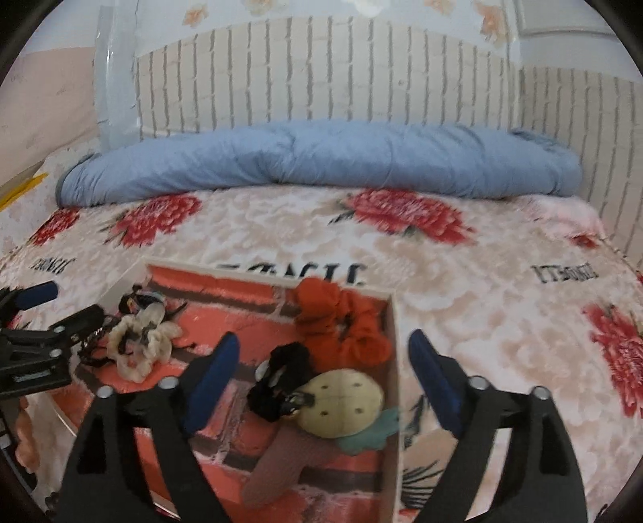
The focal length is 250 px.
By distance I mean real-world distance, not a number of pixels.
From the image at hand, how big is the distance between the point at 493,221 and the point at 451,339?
40.8 centimetres

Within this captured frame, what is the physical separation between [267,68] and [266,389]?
1.050 m

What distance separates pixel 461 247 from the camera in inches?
14.42

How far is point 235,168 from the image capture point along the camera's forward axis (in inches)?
22.18

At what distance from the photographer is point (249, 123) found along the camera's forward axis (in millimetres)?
869

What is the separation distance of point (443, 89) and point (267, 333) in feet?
3.666

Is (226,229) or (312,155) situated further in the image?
(312,155)

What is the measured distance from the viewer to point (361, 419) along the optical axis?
0.444 ft

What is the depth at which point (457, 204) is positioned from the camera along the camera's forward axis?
54.5 centimetres

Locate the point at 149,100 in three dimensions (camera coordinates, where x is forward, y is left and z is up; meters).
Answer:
(0.739, 0.795, 0.752)

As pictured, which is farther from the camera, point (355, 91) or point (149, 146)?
point (355, 91)

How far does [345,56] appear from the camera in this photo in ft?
2.333

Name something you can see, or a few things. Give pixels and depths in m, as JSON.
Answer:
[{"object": "black scrunchie", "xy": [277, 382], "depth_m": 0.159}, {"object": "orange scrunchie", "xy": [342, 322], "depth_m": 0.216}, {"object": "pinkish-brown strip", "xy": [281, 463], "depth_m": 0.132}, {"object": "brick-pattern wall", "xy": [322, 81], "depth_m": 0.776}]

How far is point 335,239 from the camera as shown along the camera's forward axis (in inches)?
14.84

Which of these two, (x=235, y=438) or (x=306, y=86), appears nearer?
(x=235, y=438)

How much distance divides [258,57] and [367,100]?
1.569 ft

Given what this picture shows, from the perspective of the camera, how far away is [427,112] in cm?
83.2

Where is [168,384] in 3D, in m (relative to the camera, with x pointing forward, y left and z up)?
(0.067, 0.054, -0.042)
